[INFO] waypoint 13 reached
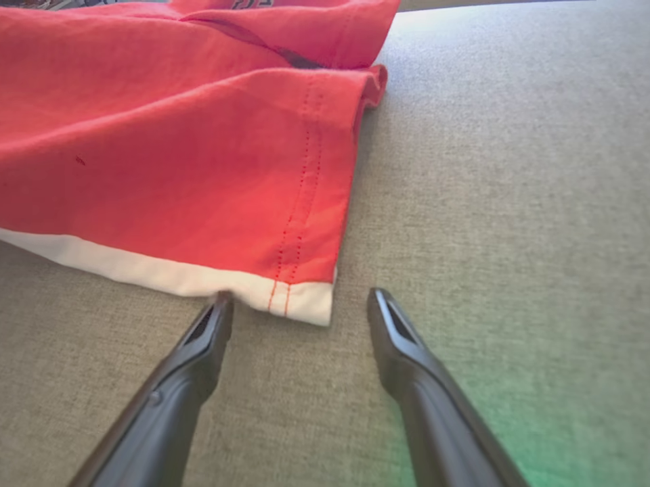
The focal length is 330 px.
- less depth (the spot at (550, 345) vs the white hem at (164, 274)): the spot at (550, 345)
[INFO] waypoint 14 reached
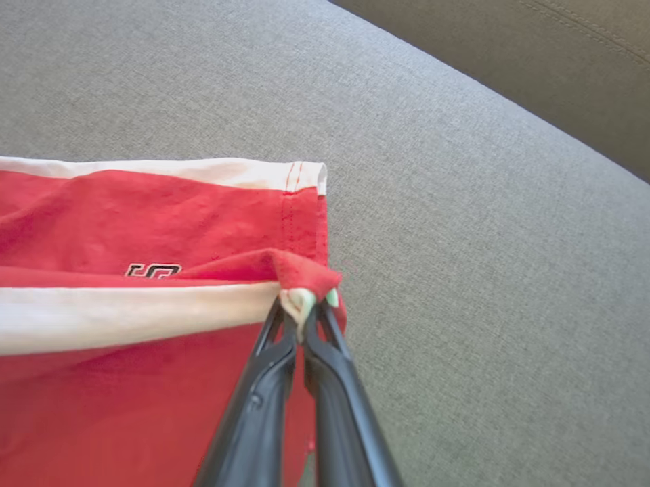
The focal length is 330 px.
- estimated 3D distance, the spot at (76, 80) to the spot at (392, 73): 10 inches
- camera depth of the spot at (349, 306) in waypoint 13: 4 inches
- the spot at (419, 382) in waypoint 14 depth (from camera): 7 inches
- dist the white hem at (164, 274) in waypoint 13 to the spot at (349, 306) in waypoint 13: 3 inches
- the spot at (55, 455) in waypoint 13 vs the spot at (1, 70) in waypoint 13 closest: the spot at (55, 455) in waypoint 13
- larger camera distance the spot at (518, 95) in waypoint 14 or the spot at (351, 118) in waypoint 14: the spot at (518, 95) in waypoint 14
